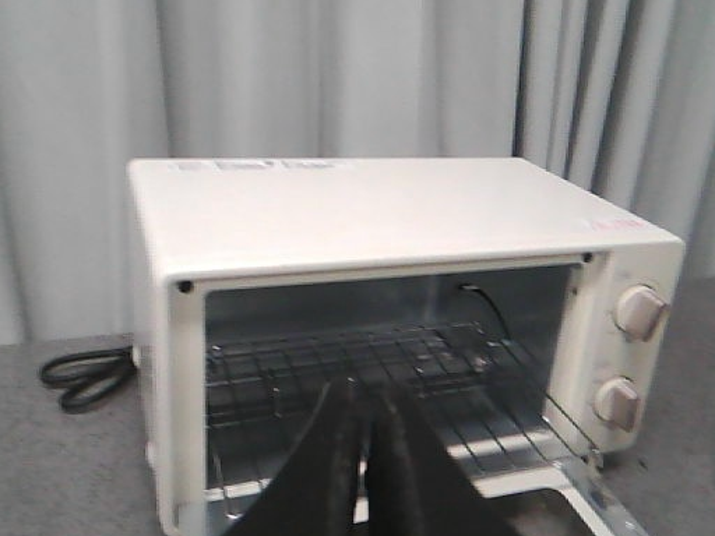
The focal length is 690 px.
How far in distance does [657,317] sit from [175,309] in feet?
1.035

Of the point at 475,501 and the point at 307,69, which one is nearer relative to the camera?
the point at 475,501

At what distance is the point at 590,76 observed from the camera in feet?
2.503

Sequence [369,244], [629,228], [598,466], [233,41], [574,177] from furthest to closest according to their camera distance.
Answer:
[574,177] → [233,41] → [598,466] → [629,228] → [369,244]

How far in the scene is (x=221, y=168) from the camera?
52.3cm

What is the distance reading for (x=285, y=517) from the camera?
7.5 cm

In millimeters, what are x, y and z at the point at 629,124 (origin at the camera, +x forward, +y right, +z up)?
(803, 320, 169)

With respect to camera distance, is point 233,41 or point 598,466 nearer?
point 598,466

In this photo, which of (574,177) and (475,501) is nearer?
(475,501)

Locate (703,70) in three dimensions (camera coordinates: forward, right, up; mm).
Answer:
(823, 418, 239)

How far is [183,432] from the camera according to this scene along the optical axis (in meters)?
0.406

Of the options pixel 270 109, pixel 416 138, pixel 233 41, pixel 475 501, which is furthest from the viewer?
pixel 416 138

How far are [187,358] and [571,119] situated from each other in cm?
56.6

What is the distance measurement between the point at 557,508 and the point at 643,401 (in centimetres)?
9.9

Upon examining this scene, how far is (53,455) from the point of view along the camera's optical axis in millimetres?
524

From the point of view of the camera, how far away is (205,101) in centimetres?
65.1

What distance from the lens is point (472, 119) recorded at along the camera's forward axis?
2.480ft

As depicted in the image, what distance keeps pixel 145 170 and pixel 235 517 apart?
0.806 ft

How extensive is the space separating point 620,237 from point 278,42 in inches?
14.24

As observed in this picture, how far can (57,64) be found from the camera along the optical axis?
582 mm

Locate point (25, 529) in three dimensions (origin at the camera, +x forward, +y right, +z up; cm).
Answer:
(45.9, -21.3, -16.8)

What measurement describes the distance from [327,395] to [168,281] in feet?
0.889

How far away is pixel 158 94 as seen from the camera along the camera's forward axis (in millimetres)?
614
